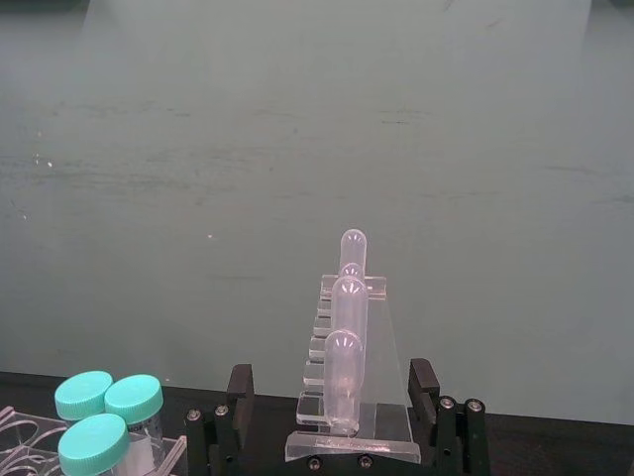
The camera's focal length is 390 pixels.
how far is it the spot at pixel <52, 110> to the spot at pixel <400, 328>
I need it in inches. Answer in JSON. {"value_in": 31.6}
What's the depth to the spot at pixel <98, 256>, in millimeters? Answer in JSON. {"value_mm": 815}
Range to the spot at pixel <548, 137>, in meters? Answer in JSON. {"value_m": 0.636}
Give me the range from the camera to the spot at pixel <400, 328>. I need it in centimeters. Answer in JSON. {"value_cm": 80.2}
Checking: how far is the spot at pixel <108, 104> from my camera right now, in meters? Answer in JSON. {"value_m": 0.714}
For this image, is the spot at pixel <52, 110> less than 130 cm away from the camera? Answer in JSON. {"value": true}
